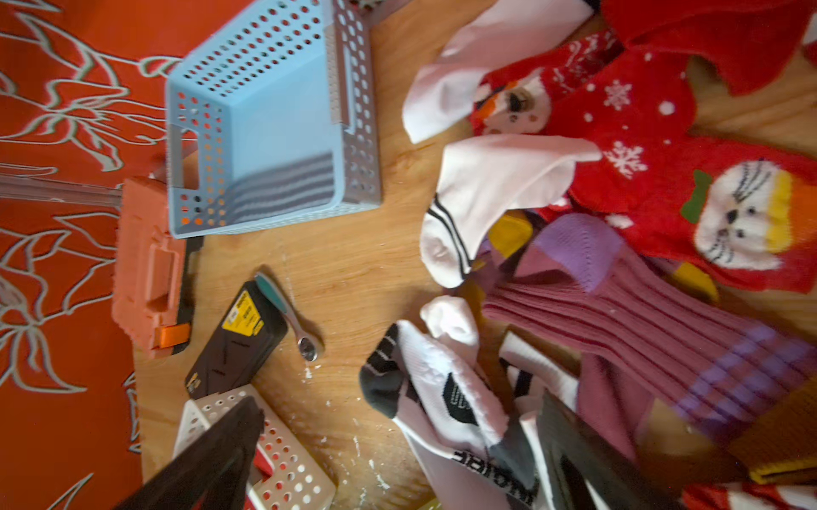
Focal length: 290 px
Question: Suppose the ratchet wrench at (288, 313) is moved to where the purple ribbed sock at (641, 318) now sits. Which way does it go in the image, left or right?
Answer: right

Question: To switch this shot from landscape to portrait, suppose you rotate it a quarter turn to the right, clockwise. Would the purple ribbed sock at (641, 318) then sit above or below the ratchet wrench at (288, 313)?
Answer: below

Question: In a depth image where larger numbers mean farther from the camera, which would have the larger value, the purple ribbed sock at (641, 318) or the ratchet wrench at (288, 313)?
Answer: the ratchet wrench

